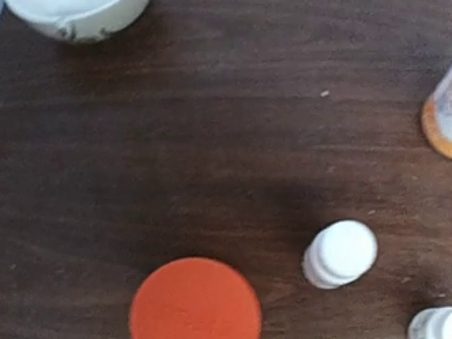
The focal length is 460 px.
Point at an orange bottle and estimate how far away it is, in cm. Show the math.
Location: (195, 321)
Endpoints: (130, 321), (260, 321)
Span in pixels = 260 - 130 = 130 px
True span ~ 5.2 cm
Depth = focal length * true span / span in pixels = 460 * 5.2 / 130 = 18.4 cm
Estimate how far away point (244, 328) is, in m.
0.172
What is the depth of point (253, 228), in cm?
29.1
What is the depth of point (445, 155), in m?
0.287
